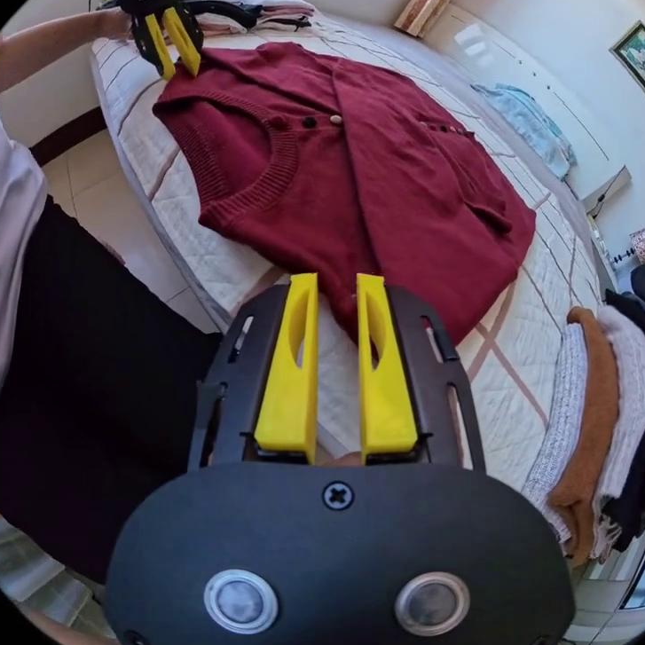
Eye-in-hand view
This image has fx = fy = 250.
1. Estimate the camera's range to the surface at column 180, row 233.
10 in
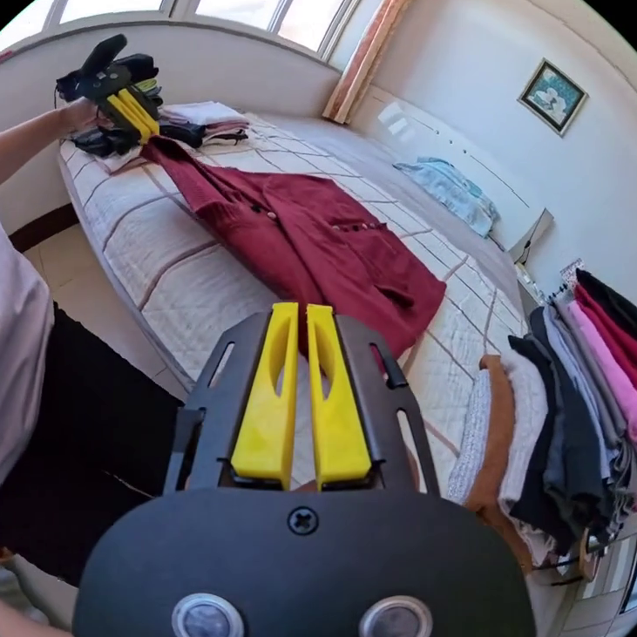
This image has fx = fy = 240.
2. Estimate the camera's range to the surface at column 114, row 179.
18 in
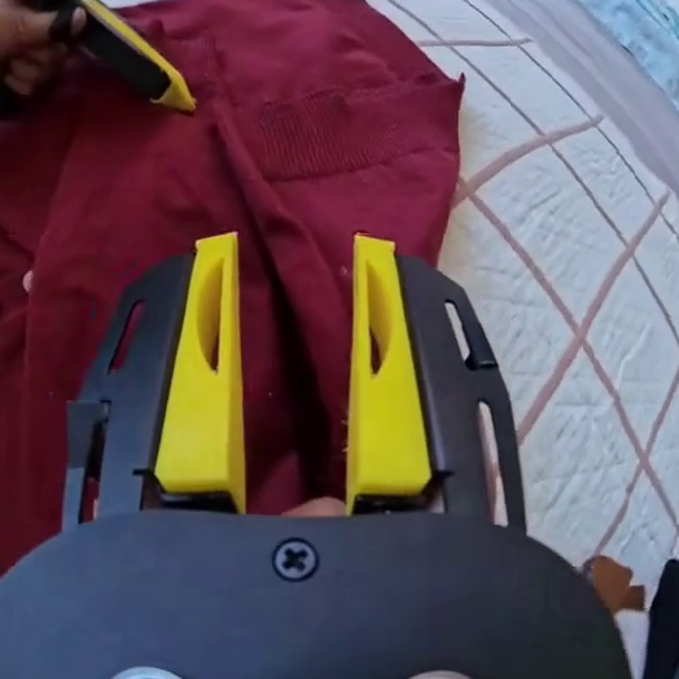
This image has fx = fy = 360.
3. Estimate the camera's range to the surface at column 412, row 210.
12 in
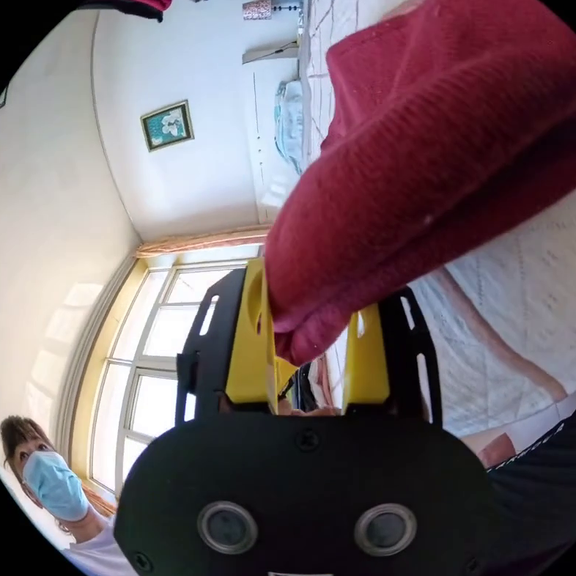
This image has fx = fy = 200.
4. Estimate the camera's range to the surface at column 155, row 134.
74 in
